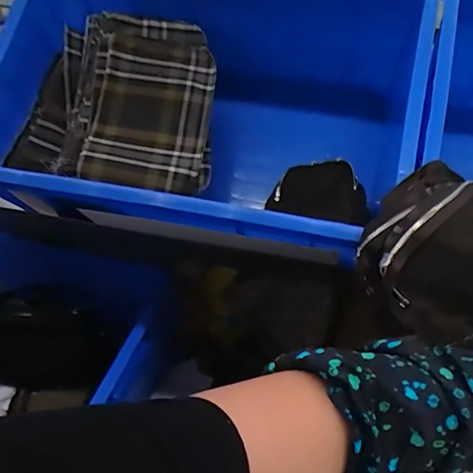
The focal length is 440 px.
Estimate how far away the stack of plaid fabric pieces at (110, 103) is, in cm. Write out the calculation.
Edges: (4, 161), (210, 161)
Actual span ~ 29.3 cm
Apparent span = 210 - 4 = 206 px
Distance = focal length * actual span / apparent span = 440 * 29.3 / 206 = 62.6 cm
